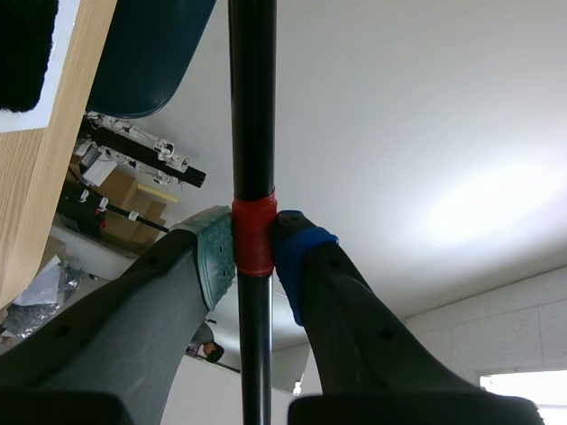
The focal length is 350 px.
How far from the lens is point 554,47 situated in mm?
986

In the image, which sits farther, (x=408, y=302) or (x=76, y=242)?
(x=408, y=302)

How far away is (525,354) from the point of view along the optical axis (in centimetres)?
164.3

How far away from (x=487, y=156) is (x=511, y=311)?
0.98 metres

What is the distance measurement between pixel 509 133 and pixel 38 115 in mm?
1406

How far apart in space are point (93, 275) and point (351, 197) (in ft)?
5.32

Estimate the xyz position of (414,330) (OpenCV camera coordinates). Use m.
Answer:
(0.943, 0.856, 2.524)

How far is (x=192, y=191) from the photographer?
213.0 centimetres

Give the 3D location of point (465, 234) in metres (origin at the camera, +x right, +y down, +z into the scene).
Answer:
(0.896, 0.109, 1.714)

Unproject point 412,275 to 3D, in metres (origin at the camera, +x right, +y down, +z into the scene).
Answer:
(0.793, 0.385, 2.157)

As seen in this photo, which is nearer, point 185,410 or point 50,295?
point 50,295

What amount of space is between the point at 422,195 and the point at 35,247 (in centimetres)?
148.3

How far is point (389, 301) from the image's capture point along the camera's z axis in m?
2.51

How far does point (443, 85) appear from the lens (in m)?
1.17

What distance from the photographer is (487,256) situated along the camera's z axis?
1.80 m

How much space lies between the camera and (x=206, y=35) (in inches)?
50.06

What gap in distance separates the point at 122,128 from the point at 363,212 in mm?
1238

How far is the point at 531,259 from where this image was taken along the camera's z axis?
1718mm

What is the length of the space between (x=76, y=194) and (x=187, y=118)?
2.040 feet

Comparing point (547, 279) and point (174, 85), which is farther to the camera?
point (547, 279)

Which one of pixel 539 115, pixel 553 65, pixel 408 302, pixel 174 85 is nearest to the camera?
pixel 174 85

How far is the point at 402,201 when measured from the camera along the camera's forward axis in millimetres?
1663

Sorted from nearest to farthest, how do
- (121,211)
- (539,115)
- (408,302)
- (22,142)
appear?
(22,142)
(539,115)
(121,211)
(408,302)
